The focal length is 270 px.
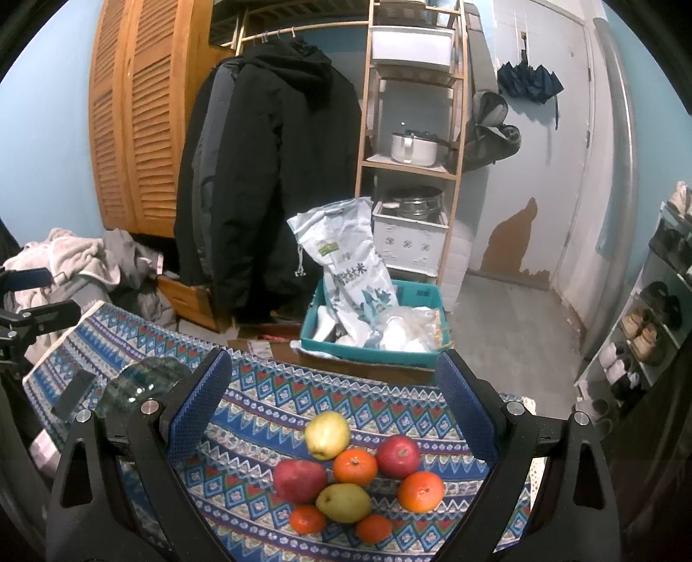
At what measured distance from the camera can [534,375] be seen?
34.41 inches

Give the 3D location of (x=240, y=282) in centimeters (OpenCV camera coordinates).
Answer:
(-26.0, 0.6, 70.6)

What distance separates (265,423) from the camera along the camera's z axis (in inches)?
15.43

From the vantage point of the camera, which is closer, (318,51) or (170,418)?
(170,418)

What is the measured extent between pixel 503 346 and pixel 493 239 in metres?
0.710

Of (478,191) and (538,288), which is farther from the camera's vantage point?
(538,288)

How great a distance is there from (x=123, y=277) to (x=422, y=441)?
42.29 inches

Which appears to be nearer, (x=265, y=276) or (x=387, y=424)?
(x=387, y=424)

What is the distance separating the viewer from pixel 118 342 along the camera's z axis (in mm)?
487

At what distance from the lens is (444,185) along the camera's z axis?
2.994 feet

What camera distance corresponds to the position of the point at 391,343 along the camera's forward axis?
0.601 meters

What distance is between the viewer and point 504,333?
111.1cm

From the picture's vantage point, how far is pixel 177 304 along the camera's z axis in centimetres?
103.3

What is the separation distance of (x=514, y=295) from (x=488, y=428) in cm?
170.7

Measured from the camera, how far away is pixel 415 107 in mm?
819

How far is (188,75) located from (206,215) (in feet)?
1.528

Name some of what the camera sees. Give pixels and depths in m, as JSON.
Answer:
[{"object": "blue patterned cloth", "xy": [277, 415], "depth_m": 0.408}, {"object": "largest", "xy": [421, 492], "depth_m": 0.261}, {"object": "yellow-green pear", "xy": [344, 502], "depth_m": 0.245}]

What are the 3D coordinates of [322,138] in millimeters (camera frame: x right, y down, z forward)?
(-35, -411, 698)
